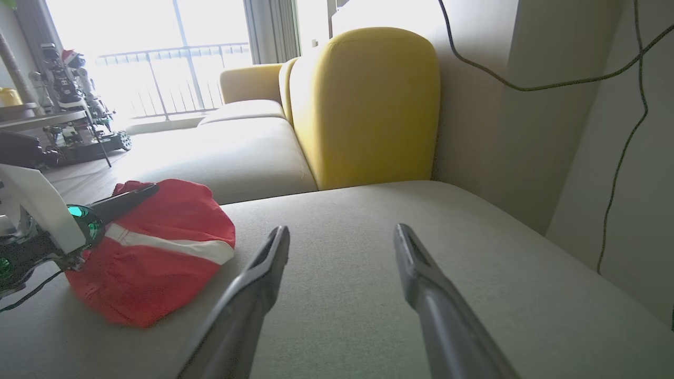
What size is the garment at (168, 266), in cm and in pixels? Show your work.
Physical size ≈ 12.3 cm
Edges: (118, 219), (197, 293)
Size in the image = √((197 - 118)² + (293 - 219)²) = 108 px
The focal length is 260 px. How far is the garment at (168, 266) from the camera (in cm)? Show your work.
Depth = focal length · physical size / size in the image = 260 · 12.3 / 108 = 29.6 cm
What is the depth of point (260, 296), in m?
0.081
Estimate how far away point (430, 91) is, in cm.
61.9
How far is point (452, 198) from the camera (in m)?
0.500
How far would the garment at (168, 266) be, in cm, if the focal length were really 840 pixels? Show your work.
Depth = focal length · physical size / size in the image = 840 · 12.3 / 108 = 95.7 cm
